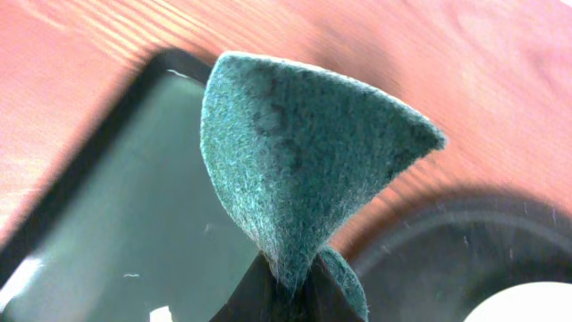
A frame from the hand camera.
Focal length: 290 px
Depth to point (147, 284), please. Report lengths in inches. 9.4 inches
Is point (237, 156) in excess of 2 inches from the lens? yes
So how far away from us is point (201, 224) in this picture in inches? 9.9 inches
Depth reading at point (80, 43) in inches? 10.9 inches
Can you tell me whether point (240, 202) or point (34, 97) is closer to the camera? point (240, 202)
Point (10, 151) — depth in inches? 9.9 inches
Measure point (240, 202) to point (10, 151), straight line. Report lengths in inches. 11.2 inches
